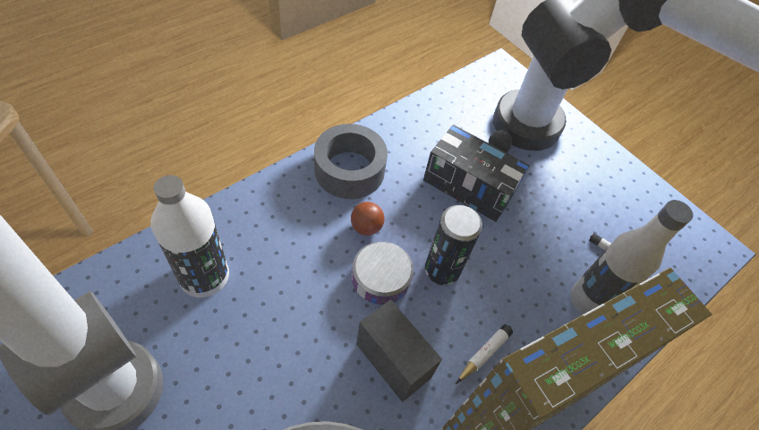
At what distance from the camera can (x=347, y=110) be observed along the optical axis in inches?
70.62

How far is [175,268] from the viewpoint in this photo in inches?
26.00

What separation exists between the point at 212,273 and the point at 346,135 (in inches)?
12.09

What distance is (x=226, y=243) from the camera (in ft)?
2.54

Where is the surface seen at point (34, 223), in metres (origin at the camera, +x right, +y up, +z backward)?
(-0.941, -0.023, -1.456)

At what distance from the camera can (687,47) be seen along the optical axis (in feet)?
7.08

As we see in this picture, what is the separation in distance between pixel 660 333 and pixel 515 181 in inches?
14.46

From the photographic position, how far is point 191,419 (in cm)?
63.8

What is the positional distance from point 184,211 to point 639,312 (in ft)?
1.53

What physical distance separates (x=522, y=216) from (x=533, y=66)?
235 mm

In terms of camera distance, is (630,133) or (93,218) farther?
(630,133)

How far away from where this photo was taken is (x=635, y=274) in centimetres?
65.0

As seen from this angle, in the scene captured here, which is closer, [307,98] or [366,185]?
[366,185]

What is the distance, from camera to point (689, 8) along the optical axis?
718 mm

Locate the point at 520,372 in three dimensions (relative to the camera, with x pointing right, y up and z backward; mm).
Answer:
(113, -126, -429)

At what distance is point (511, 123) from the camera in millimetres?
910

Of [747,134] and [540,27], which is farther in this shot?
[747,134]
